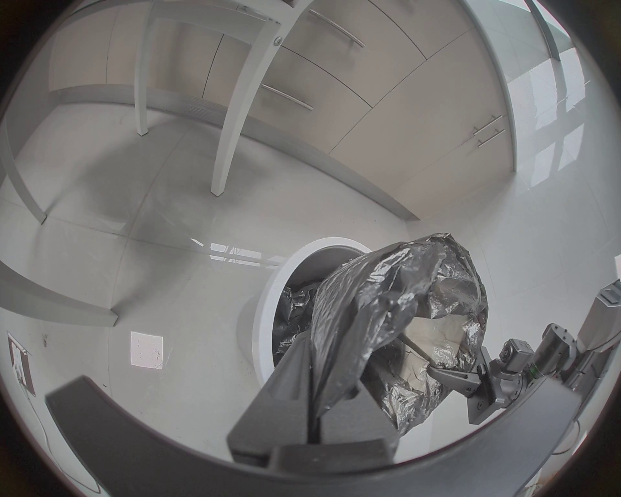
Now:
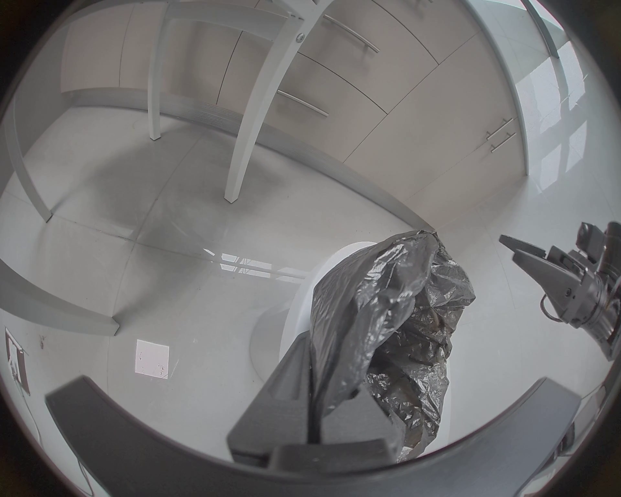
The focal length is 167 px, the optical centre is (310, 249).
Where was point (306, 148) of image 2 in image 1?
[292, 139]
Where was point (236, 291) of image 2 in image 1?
[224, 279]
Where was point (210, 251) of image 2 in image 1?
[199, 241]
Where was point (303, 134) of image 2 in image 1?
[288, 127]
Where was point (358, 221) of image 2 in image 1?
[342, 211]
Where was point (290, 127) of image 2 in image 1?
[275, 119]
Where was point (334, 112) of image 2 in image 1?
[319, 105]
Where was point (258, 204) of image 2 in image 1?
[243, 196]
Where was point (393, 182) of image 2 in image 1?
[378, 174]
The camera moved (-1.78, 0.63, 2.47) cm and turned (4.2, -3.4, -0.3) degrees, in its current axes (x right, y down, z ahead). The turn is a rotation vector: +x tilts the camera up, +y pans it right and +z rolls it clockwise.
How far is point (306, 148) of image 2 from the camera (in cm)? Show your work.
In image 1: (292, 139)
Lens distortion: too large to triangulate
Depth: about 55.9 cm
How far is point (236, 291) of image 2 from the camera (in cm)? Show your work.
In image 1: (224, 279)
Lens distortion: too large to triangulate
Depth: about 30.7 cm
